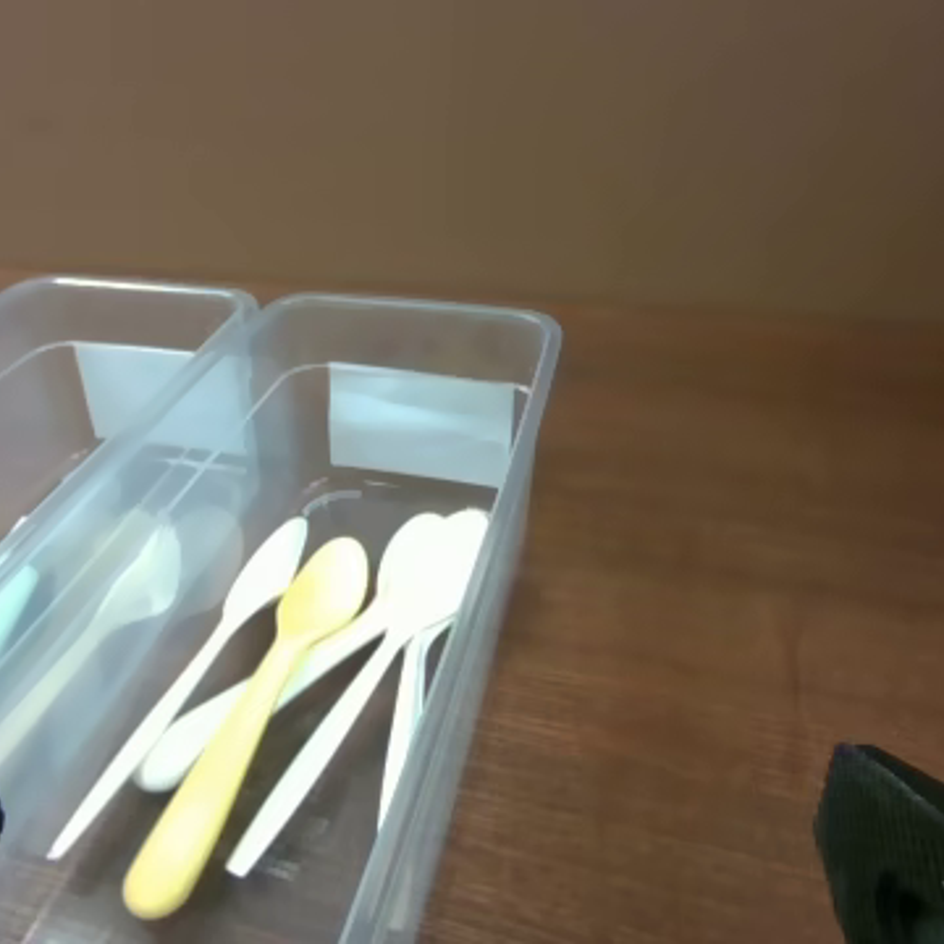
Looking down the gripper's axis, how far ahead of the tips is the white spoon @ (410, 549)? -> 23.4 centimeters.
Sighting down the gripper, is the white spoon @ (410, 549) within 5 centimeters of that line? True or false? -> False.
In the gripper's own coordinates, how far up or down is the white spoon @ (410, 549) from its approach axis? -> Down: 10.5 centimeters.
